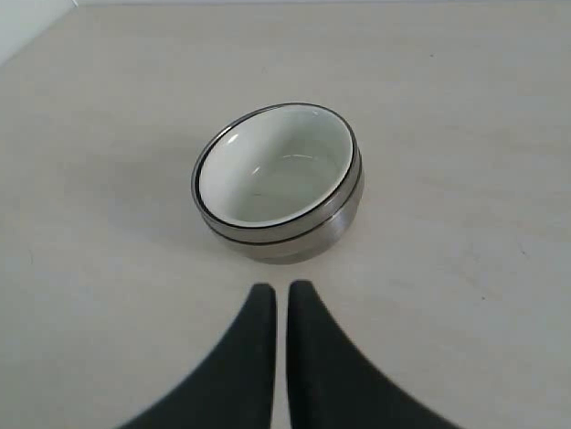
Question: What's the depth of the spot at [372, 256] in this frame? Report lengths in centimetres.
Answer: 37.7 cm.

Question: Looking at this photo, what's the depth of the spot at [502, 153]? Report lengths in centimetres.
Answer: 40.7 cm.

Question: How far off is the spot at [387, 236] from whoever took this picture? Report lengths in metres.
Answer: 0.385 m.

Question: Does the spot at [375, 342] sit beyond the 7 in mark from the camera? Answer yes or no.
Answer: Yes.

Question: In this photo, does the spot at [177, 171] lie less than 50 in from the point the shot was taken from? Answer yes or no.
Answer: Yes.

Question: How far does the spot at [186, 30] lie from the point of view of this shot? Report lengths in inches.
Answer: 28.8 in.

